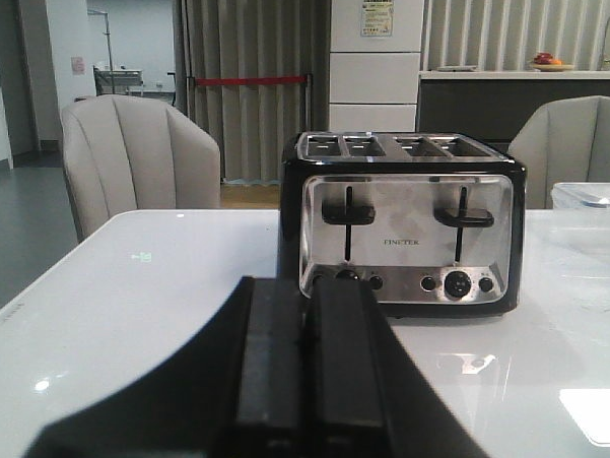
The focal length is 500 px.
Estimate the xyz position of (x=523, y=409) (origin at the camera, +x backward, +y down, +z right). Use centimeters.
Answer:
(-41.5, 14.6, 17.7)

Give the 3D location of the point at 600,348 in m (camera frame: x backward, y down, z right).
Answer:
(-0.501, 0.117, 0.291)

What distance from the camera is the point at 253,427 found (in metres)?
0.073

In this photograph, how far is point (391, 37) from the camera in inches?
124.73

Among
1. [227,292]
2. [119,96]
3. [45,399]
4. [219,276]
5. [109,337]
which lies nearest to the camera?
[45,399]

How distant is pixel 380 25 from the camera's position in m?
3.149

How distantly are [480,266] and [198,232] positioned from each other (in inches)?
18.61

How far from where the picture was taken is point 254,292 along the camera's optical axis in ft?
0.364

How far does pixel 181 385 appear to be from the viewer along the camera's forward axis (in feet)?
0.250

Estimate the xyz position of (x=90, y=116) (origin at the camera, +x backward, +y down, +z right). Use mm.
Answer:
(-1444, -328, -623)

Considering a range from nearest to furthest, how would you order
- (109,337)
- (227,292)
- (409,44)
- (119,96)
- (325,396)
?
(325,396), (109,337), (227,292), (119,96), (409,44)

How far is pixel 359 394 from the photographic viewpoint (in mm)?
78

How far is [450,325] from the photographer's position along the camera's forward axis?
54.4cm

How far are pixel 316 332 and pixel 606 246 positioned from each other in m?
0.780

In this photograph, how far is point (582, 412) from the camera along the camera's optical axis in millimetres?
412

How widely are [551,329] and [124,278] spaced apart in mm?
512

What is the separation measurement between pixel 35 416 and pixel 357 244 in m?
0.322

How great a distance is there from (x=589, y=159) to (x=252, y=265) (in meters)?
1.415

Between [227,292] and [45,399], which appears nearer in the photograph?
[45,399]

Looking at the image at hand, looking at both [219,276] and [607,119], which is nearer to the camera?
[219,276]

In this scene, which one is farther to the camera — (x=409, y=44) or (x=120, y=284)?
(x=409, y=44)

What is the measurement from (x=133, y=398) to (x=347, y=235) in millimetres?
454

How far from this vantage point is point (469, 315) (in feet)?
1.747
